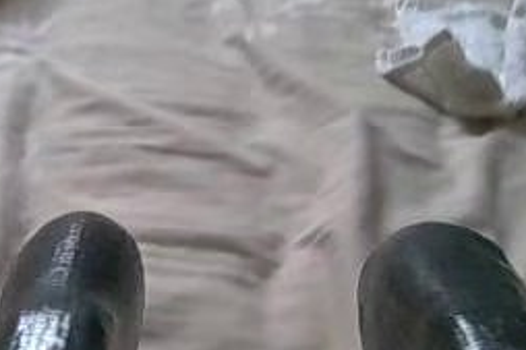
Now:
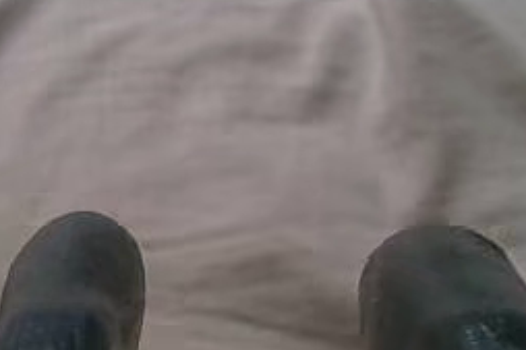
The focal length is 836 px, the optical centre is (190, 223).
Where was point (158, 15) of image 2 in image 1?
out of view
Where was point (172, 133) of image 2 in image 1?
out of view
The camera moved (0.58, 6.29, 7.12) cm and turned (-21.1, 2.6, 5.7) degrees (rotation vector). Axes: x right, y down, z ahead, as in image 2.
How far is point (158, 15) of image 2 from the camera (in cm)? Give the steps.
Same point in image 1: out of view, so can't triangulate
Estimated depth ≈ 28.1 cm
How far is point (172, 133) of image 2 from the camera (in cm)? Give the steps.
Same point in image 1: out of view, so can't triangulate
Estimated depth ≈ 25.8 cm
